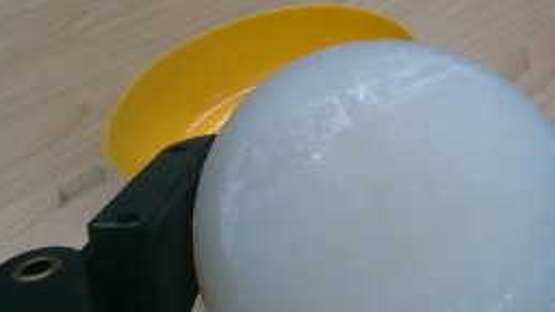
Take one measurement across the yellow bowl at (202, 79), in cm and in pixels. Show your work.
True size ≈ 11.3 cm
Edge pixels: (107, 134), (361, 9)
Apparent size = √((361 − 107)² + (134 − 9)²) = 283 px
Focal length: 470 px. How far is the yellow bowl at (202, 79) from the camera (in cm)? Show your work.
Distance = focal length × true size / apparent size = 470 × 11.3 / 283 = 18.8 cm
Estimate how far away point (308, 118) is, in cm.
7.5
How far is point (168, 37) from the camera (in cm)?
25.8
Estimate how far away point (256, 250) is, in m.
0.07
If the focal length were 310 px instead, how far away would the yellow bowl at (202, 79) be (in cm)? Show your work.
Distance = focal length × true size / apparent size = 310 × 11.3 / 283 = 12.4 cm
